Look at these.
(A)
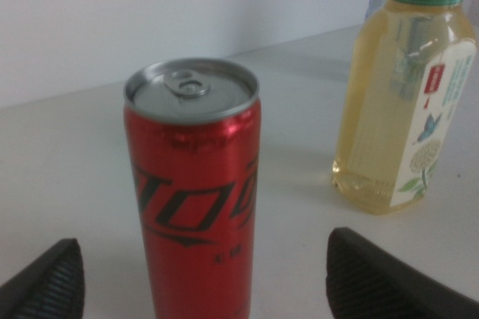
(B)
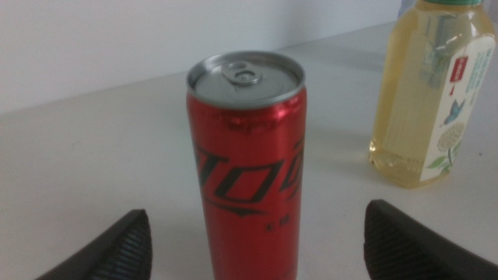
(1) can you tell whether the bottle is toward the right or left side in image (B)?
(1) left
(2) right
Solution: 2
